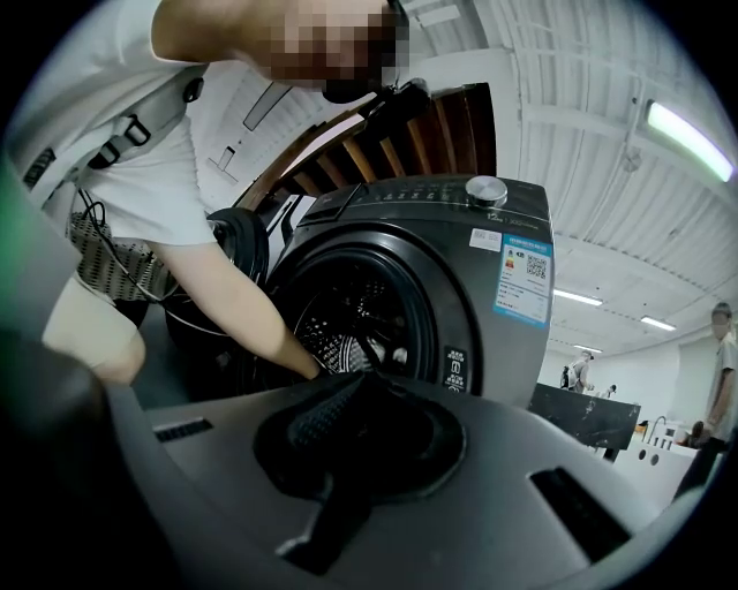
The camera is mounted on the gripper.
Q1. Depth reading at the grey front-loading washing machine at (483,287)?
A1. That's 7.0 inches.

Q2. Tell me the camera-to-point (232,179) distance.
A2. Looks like 132.9 inches.

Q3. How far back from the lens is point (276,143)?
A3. It's roughly 84.0 inches from the lens.

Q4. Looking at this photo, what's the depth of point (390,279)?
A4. Somewhere near 9.3 inches.

